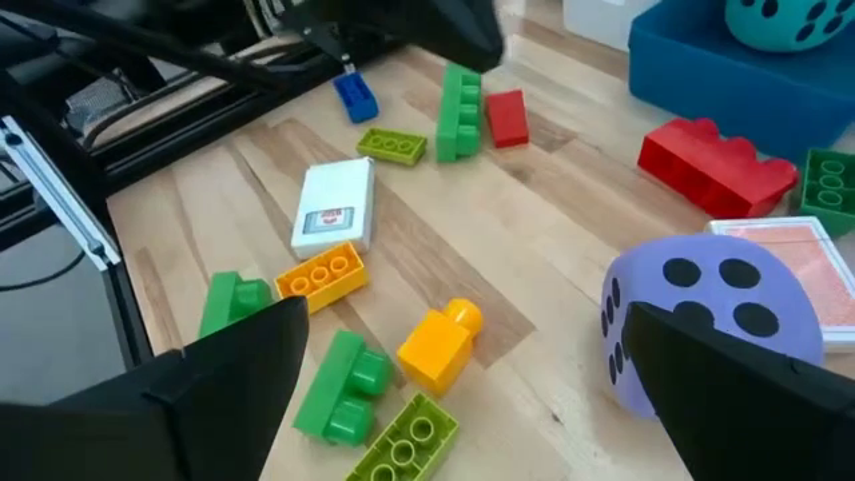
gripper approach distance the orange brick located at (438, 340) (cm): 13.4
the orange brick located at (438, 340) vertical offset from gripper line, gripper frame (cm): down 9.4
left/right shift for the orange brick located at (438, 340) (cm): left 0.5
